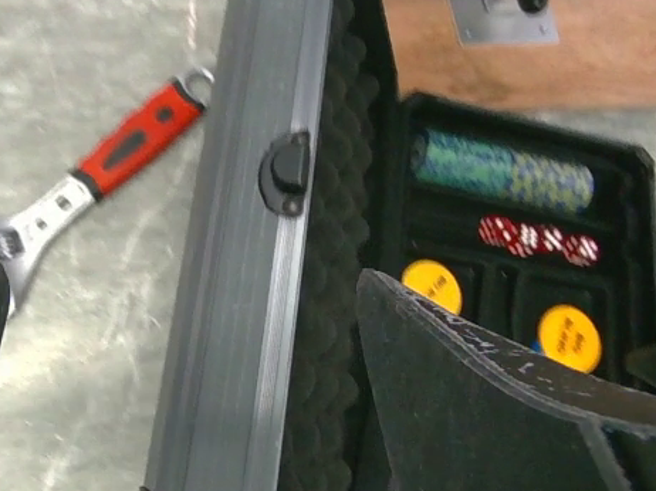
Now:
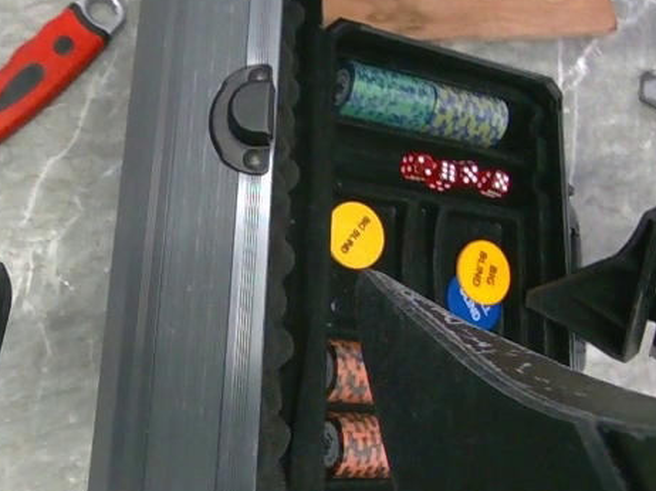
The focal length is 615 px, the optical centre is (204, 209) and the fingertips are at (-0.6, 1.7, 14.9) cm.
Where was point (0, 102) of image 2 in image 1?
[108, 162]
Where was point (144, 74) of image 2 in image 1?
[209, 138]
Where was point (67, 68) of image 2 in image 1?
[166, 134]
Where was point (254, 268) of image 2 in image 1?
[287, 293]
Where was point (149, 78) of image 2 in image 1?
[214, 143]
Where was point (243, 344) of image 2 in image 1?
[274, 356]
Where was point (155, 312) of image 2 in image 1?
[206, 325]
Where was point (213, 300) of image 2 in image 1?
[253, 318]
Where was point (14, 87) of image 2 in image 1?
[121, 149]
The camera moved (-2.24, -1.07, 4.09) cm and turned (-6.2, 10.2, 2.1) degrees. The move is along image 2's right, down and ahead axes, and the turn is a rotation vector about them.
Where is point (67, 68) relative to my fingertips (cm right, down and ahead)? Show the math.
In image 1: (166, 134)
Lens distortion: small
Without the rotation = (166, 134) rotated by (6.2, -10.2, -2.1) degrees = (48, 66)
Shift in x = 48 - 67 = -19 px
Pixels from centre = 48 - 204 = -156 px
Depth = (focal length × move right - pixels from centre × move ahead) / shift = (615 × (-2.24) - (-156) × 4.09) / (-19) = (-1377.6 - (-638.04)) / (-19) = -739.56 / (-19) = 38.9 cm
Right of the camera = (x - centre x) × depth / focal length = (67 - 204) × 38.9 / 615 = -8.7 cm
Down from the camera = (y - centre y) × depth / focal length = (68 - 209) × 38.9 / 615 = -8.9 cm
From the fingertips = (right, down, depth) - fingertips = (-8.7, -8.9, 38.9) - (-0.6, 1.7, 14.9) = (-8.1, -10.6, 24.0) cm
Is that point where the fingertips would close? no
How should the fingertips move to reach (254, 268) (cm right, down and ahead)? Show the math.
In image 1: (287, 293)
Lens distortion: small
Without the rotation = (287, 293) rotated by (6.2, -10.2, -2.1) degrees = (178, 224)
Shift in x = 178 - 254 = -76 px
Pixels from centre = 178 - 204 = -26 px
Depth = (focal length × move right - pixels from centre × move ahead) / shift = (615 × (-2.24) - (-26) × 4.09) / (-76) = (-1377.6 - (-106.34)) / (-76) = -1271.26 / (-76) = 16.7 cm
Right of the camera = (x - centre x) × depth / focal length = (254 - 204) × 16.7 / 615 = 1.4 cm
Down from the camera = (y - centre y) × depth / focal length = (268 - 209) × 16.7 / 615 = 1.6 cm
From the fingertips = (right, down, depth) - fingertips = (1.4, 1.6, 16.7) - (-0.6, 1.7, 14.9) = (2.0, -0.1, 1.8) cm
Is that point where the fingertips would close? maybe
